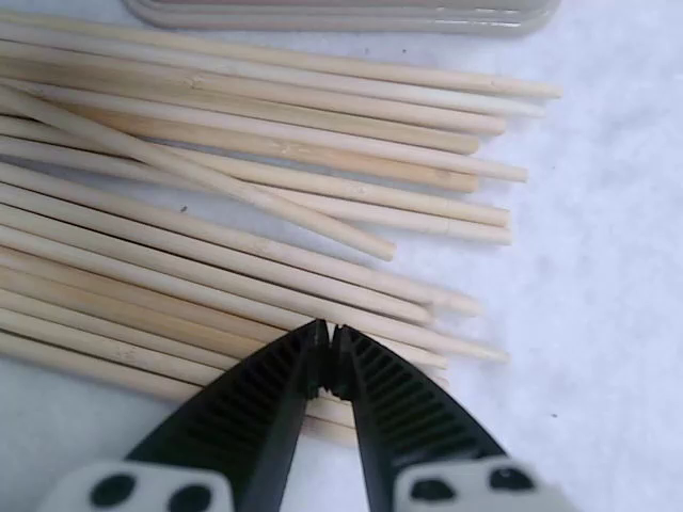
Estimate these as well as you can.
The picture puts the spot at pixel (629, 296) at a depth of 16.8 centimeters.
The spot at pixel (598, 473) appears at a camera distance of 15.9 centimeters.
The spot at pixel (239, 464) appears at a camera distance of 8.2 centimeters.
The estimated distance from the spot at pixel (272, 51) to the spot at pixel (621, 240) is 13.7 centimeters.
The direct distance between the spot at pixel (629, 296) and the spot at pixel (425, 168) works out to 8.4 centimeters.
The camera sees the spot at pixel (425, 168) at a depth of 16.2 centimeters.
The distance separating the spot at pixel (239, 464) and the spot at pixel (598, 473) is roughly 13.2 centimeters.
